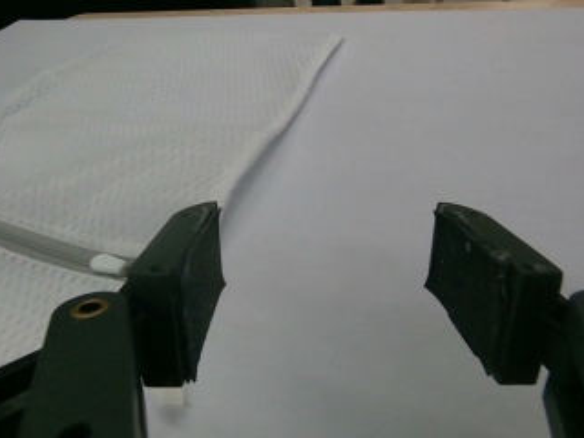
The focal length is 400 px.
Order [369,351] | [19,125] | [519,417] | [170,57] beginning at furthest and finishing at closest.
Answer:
[170,57], [19,125], [369,351], [519,417]

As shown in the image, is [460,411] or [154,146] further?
[154,146]

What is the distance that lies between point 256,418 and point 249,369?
0.02 meters

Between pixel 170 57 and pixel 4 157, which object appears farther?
pixel 170 57

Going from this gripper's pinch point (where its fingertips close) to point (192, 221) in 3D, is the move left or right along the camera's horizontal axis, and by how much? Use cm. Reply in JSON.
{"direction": "left", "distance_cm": 3.5}

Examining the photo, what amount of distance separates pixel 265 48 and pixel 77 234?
25.4 centimetres

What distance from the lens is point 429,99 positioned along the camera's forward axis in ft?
0.90

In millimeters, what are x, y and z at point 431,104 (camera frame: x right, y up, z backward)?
(97, 79, -271)

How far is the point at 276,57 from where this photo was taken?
14.49 inches

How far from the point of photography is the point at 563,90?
0.848ft

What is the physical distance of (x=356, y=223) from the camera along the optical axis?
0.20 m

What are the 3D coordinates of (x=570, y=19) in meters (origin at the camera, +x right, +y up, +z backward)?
(0.237, 0.170, -0.327)

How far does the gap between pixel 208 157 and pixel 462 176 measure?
159 millimetres

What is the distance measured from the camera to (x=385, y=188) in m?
0.22

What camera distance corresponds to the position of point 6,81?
440 millimetres

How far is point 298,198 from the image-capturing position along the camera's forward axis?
226 millimetres

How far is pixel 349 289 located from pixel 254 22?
0.38m

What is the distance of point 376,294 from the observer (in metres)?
0.17

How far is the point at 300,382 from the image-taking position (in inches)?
6.01

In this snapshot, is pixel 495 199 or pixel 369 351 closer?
pixel 369 351

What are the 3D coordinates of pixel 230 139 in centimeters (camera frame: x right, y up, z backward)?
(-4.3, 5.6, -27.9)

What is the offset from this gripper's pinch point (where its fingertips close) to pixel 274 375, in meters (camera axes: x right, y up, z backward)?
(-0.019, -0.055, -0.045)

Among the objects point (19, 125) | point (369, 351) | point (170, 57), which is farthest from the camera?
point (170, 57)

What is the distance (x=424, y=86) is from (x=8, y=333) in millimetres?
295

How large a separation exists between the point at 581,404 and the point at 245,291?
0.14m

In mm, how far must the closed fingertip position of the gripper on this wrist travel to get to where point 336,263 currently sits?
79

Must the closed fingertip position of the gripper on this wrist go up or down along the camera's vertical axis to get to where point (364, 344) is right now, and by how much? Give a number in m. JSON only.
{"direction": "down", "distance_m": 0.044}
